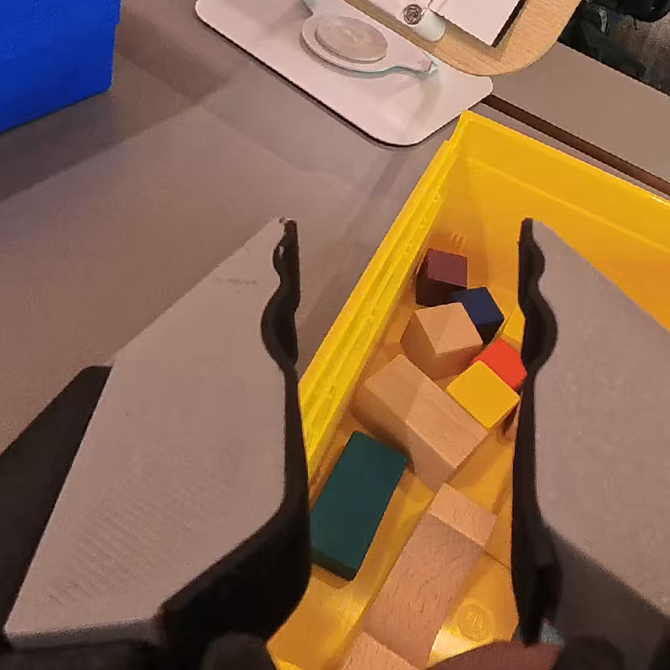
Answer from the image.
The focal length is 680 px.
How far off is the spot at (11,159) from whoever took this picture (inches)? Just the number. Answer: 16.5
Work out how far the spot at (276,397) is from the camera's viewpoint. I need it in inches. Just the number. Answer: 3.5
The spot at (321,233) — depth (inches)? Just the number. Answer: 17.1
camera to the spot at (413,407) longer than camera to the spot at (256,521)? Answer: yes
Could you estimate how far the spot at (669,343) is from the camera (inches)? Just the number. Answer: 3.7
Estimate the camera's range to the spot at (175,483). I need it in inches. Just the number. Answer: 3.1
